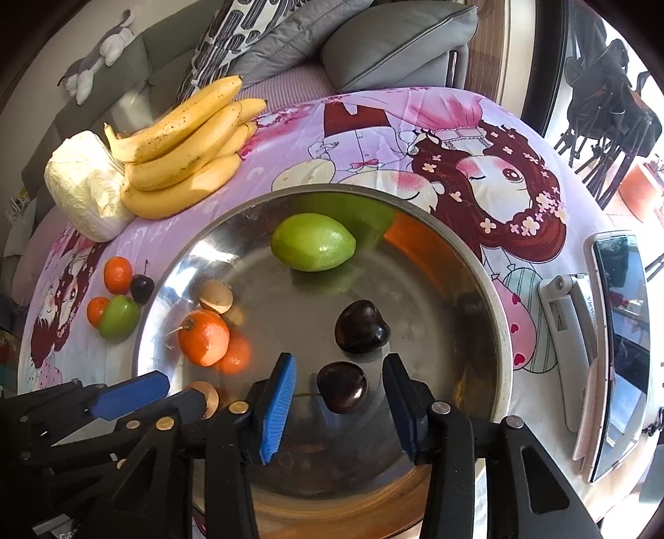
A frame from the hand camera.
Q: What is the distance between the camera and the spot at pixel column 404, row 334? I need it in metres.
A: approx. 0.147 metres
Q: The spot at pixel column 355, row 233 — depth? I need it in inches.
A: approx. 6.8 inches
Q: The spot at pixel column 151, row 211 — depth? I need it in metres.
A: approx. 0.233 metres
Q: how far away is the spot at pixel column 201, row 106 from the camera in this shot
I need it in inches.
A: approx. 7.4 inches
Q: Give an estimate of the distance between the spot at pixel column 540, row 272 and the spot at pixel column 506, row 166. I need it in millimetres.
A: approx. 116 millimetres
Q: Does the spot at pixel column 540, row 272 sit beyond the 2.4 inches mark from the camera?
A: yes
